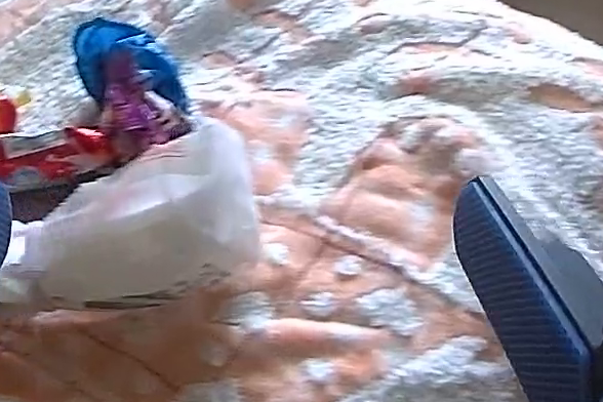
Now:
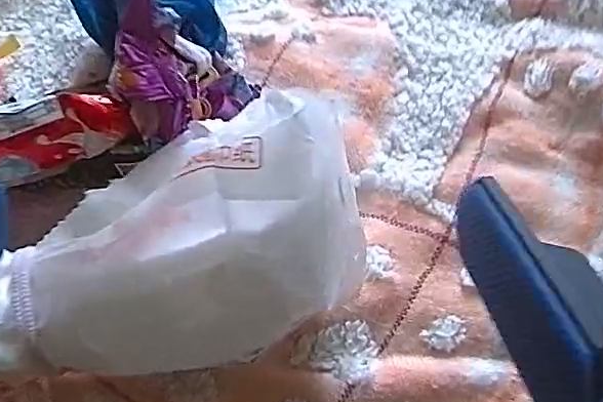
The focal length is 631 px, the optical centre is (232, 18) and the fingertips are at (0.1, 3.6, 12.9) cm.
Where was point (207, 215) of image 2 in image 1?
[155, 187]
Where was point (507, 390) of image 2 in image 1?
[364, 346]
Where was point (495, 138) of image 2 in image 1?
[372, 177]
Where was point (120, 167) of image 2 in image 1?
[104, 173]
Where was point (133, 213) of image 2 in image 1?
[109, 190]
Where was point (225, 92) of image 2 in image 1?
[181, 132]
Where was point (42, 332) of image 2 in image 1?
[44, 273]
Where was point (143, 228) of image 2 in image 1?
[114, 198]
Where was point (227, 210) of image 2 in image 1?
[167, 183]
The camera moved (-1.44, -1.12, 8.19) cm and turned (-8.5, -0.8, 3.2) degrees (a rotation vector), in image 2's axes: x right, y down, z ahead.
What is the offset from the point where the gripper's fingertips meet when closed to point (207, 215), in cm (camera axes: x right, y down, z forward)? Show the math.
In image 1: (155, 187)
Lens distortion: small
Corrected for the turn = (155, 187) rotated by (8.5, 0.8, -3.2) degrees = (173, 93)
Shift in y = 93 - 215 = -122 px
Pixels from centre = 93 - 18 = 75 px
Depth = (focal length * move down - pixels from centre * move ahead) / shift = (631 * (-1.12) - 75 * 8.19) / (-122) = (-706.72 - 614.25) / (-122) = -1320.97 / (-122) = 10.8 cm
Right of the camera = (x - centre x) * depth / focal length = (207 - 232) * 10.8 / 631 = -0.4 cm
Down from the camera = (y - centre y) * depth / focal length = (215 - 18) * 10.8 / 631 = 3.4 cm
From the fingertips = (right, down, depth) - fingertips = (-0.4, 3.4, 10.8) - (0.1, 3.6, 12.9) = (-0.5, -0.2, -2.1) cm
Between the fingers? yes
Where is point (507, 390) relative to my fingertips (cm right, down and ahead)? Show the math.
In image 1: (364, 346)
Lens distortion: too large to triangulate
Depth by eye ~ 12.5 cm
Right of the camera ~ 6.8 cm
Down from the camera ~ 9.2 cm
From the fingertips = (right, down, depth) - fingertips = (6.8, 9.2, 12.5) - (0.1, 3.6, 12.9) = (6.7, 5.6, -0.4) cm
Between the fingers? no
